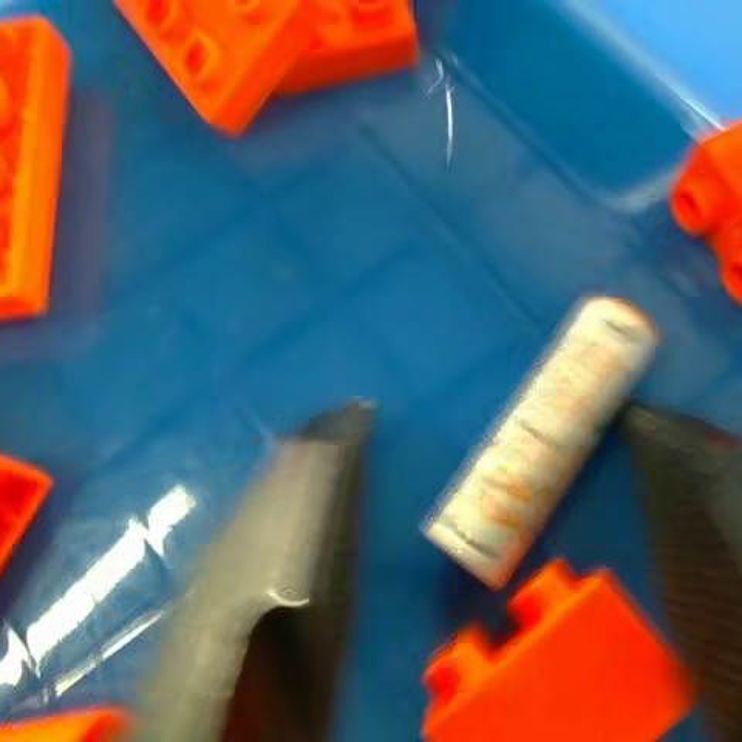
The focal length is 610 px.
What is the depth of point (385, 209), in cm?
12.0
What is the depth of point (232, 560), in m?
0.065
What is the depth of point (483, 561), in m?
0.093
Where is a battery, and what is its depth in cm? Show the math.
Position in the image: (512, 479)
Edges: (459, 561), (634, 306)
Apparent span = √((634 - 459)² + (561 - 306)²) = 309 px
Physical span ≈ 5.1 cm
Distance = focal length · physical span / apparent span = 610 · 5.1 / 309 = 10.1 cm
